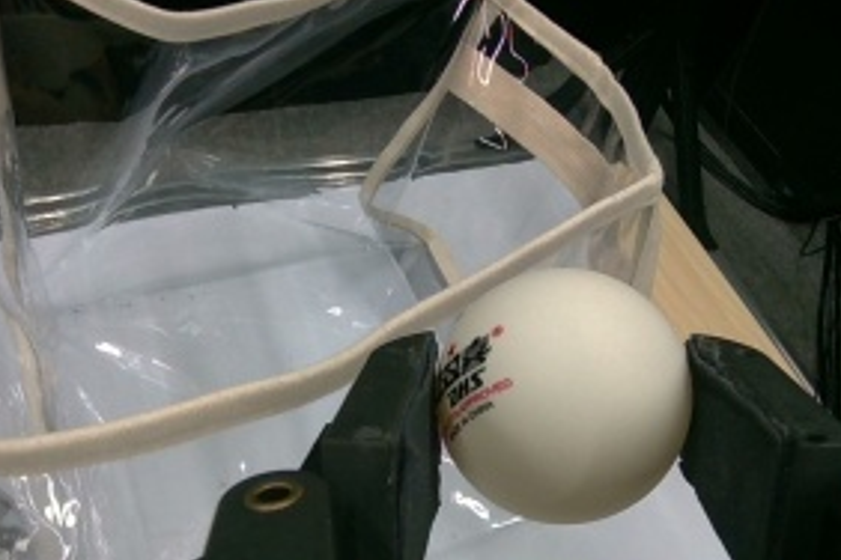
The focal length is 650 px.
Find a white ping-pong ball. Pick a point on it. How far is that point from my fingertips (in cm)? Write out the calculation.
Where the fingertips would meet: pixel (560, 385), depth ≈ 11.2 cm
White ping-pong ball: pixel (565, 394), depth ≈ 8.2 cm
Forward = object depth - fingertip depth = 8.2 - 11.2 = -3.0 cm
Right of the fingertips ≈ -0.2 cm
Down from the fingertips ≈ -0.1 cm
Distance = √(forward² + right² + down²) = √((-3.0)² + (-0.2)² + (-0.1)²) = 3.0 cm
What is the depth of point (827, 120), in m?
1.40
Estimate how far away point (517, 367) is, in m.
0.09
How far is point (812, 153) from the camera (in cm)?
146.6
